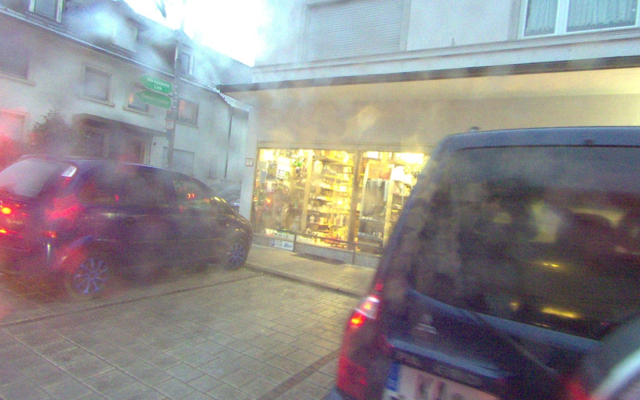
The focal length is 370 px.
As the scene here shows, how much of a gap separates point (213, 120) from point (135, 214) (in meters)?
18.6

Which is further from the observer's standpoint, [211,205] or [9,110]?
[9,110]

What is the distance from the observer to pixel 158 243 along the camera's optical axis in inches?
196

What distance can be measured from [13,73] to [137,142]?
5399 mm

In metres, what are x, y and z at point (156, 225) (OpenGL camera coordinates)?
(-2.16, -0.33, -4.93)

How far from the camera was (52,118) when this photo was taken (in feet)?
47.7

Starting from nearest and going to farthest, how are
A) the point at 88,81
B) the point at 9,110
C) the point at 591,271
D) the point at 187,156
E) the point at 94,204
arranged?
1. the point at 591,271
2. the point at 94,204
3. the point at 9,110
4. the point at 88,81
5. the point at 187,156

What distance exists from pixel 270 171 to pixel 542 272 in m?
8.19

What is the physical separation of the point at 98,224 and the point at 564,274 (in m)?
4.44

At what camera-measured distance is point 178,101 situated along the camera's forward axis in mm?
7688

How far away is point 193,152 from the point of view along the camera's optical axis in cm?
2143

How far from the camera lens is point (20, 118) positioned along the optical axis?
1499cm

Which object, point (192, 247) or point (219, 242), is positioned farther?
point (219, 242)

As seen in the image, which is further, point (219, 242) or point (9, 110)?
point (9, 110)

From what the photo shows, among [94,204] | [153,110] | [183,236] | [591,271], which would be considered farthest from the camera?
[153,110]

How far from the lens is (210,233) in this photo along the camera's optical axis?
585cm

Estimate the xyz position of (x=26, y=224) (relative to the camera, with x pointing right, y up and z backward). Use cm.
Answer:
(-305, -25, -388)

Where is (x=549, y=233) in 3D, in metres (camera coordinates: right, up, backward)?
(1.00, -0.14, -1.61)

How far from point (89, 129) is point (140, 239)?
15.2 metres

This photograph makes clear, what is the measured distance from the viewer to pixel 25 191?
14.8 feet

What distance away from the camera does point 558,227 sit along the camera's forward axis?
146cm

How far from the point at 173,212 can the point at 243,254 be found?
1.77m

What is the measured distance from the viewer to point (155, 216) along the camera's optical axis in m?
4.89
